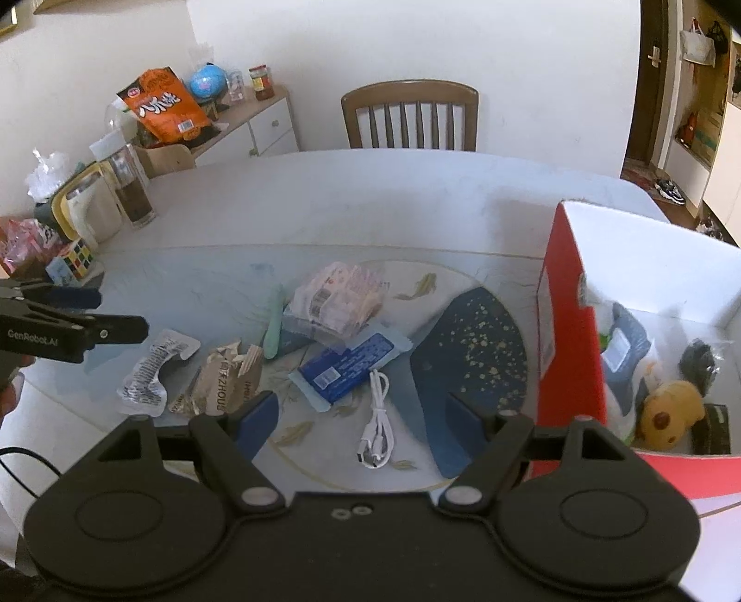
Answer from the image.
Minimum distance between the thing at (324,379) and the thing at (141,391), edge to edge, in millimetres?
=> around 123 millimeters
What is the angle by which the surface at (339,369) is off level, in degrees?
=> around 1 deg
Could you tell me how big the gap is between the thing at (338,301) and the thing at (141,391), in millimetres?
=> around 103 millimeters
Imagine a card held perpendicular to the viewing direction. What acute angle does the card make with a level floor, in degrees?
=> around 44 deg
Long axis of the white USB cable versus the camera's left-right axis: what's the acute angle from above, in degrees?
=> around 79 deg
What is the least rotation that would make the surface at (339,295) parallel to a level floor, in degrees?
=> around 8 deg
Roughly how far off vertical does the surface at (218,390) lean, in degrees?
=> around 76 deg
